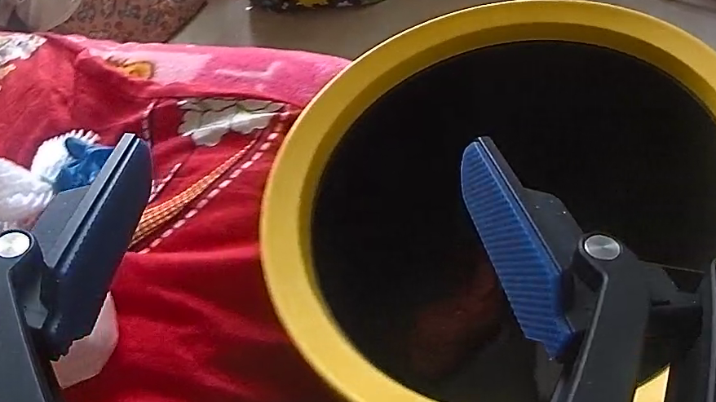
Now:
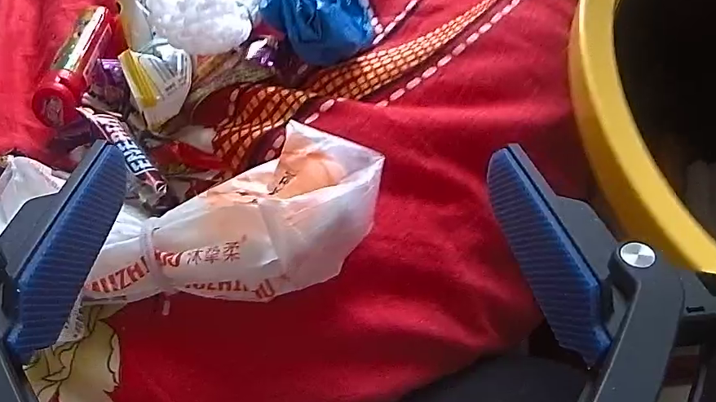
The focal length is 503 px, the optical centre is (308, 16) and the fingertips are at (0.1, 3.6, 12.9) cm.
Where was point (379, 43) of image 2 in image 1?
[151, 201]
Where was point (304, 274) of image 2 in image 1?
[66, 371]
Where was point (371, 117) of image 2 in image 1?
[127, 263]
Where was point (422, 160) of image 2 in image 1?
[164, 293]
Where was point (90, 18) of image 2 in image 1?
out of view
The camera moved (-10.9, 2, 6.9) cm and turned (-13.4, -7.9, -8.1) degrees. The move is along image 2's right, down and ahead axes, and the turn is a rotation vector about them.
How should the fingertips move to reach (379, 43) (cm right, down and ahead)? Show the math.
In image 1: (151, 201)
Lens distortion: too large to triangulate
Depth ≈ 26.5 cm
Right of the camera = (x - centre x) · depth / focal length = (379 - 308) · 26.5 / 503 = 3.7 cm
Down from the camera = (y - centre y) · depth / focal length = (43 - 16) · 26.5 / 503 = 1.4 cm
Offset = (right, down, depth) - fingertips = (3.7, 1.4, 26.5) - (0.1, 3.6, 12.9) = (3.6, -2.2, 13.6) cm
Between the fingers? no
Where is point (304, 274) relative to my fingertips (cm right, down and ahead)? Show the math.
In image 1: (66, 371)
Lens distortion: too large to triangulate
Depth ≈ 15.7 cm
Right of the camera ≈ -0.1 cm
Down from the camera ≈ 8.9 cm
Offset = (right, down, depth) - fingertips = (-0.1, 8.9, 15.7) - (0.1, 3.6, 12.9) = (-0.2, 5.3, 2.8) cm
Between the fingers? no
